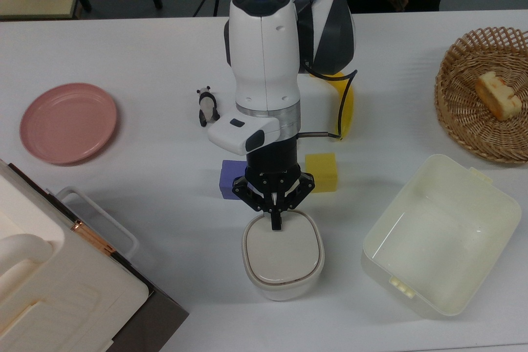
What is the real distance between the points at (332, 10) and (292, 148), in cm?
19.6
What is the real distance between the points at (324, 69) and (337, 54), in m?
0.036
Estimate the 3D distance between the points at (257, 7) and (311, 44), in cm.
11.6
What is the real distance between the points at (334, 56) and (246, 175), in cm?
21.2
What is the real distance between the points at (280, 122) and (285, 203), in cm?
16.2
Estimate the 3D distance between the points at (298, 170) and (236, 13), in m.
0.240
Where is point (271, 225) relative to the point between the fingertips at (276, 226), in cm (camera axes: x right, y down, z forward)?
-0.7, -0.4, -1.2
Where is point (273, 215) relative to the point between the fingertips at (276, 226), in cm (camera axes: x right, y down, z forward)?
-0.2, -2.0, -2.7
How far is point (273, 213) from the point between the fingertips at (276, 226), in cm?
3.8
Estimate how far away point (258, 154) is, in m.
0.598
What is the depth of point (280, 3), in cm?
50.0
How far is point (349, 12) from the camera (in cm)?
60.5
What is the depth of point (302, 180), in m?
0.664
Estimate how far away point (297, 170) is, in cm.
64.7
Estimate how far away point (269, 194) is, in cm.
65.6
